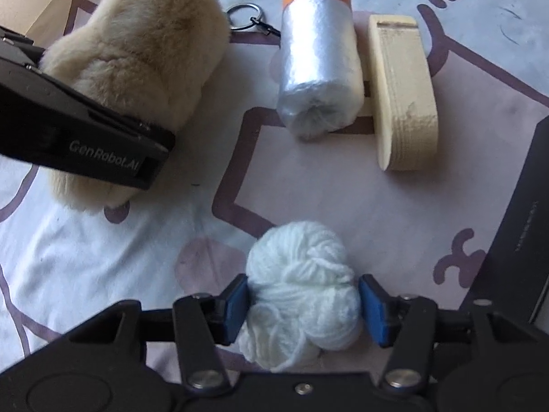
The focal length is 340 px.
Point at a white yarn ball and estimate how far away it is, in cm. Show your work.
Location: (300, 293)
Opposite edges: (251, 299), (358, 290)
Size in pixels = sqrt((358 - 251)^2 + (299 - 290)^2) = 107 px
True size: about 4.2 cm
Depth = focal length * true size / size in pixels = 340 * 4.2 / 107 = 13.3 cm
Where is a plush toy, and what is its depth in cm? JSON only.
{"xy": [142, 53], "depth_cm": 14.4}
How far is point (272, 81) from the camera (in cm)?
20.2
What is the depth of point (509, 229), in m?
0.16
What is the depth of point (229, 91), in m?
0.20
